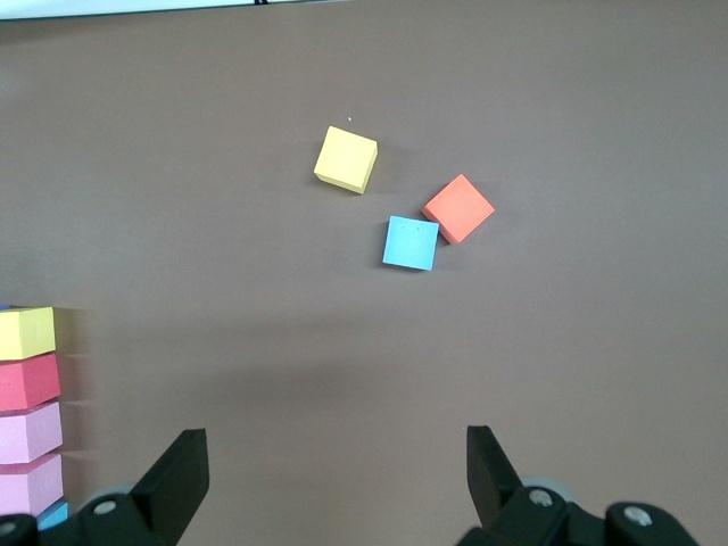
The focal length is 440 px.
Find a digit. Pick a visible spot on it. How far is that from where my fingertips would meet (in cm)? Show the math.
Where the fingertips would meet: pixel (337, 435), depth ≈ 16.4 cm
Digit: pixel (26, 420), depth ≈ 56.8 cm
Ahead = object depth − fingertip depth = 56.8 − 16.4 = 40.4 cm
Right of the fingertips ≈ -43.2 cm
Down from the fingertips ≈ 13.0 cm
Total distance = √(ahead² + right² + down²) = √(40.4² + (-43.2)² + 13.0²) = 60.6 cm
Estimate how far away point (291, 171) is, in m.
0.605
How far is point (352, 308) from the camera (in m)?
0.608
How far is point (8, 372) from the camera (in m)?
0.564
